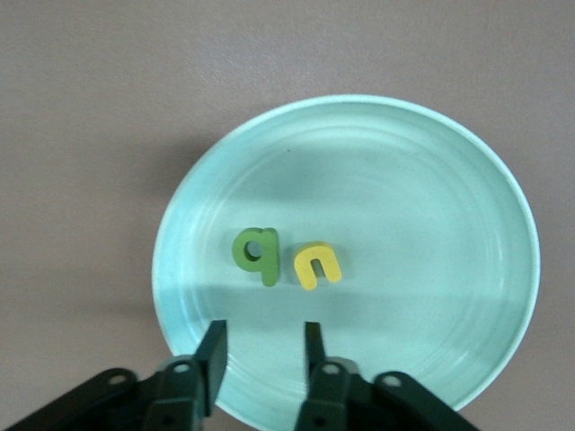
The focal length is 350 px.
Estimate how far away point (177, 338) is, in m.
0.19
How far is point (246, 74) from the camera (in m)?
0.18
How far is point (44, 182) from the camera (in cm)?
19.3
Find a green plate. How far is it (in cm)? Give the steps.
Location: (448, 180)
Edges: (153, 282), (537, 235)
Size in the image = √((537 − 153)² + (282 − 235)²) = 387 px
Real size ≈ 19.3 cm
Depth = focal length × real size / size in the image = 350 × 19.3 / 387 = 17.5 cm
